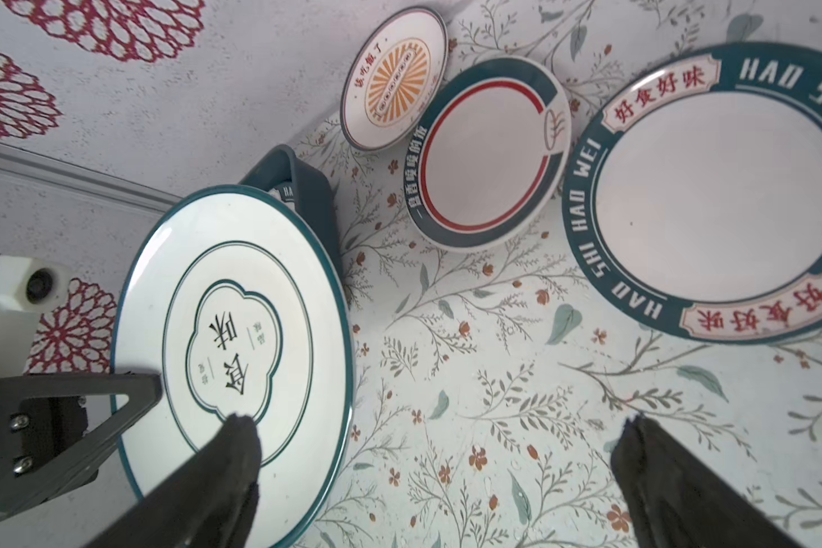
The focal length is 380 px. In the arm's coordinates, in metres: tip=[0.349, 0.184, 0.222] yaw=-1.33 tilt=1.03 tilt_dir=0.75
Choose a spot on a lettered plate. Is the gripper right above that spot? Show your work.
Lettered plate: at (747, 188)
Where the gripper would land: (640, 405)
Offset right in the picture ~ 0.084 m
Offset up in the picture ~ 0.117 m
Picture right, in the arm's axes = (cos(yaw), sin(yaw)) = (cos(-1.33), sin(-1.33)) = (0.238, -0.971)
Picture up, in the arm's axes = (-sin(yaw), cos(yaw)) = (0.971, 0.238)
Move = offset right * picture right + offset up * picture up = 0.084 * (0.238, -0.971) + 0.117 * (0.971, 0.238) = (0.134, -0.054) m
New position = tip + move = (0.349, 0.184) + (0.134, -0.054) = (0.483, 0.130) m
Distance to move = sqrt(0.134**2 + (-0.054)**2) = 0.144 m
Lined up (within 0.02 m)? 0.144 >= 0.02, so no
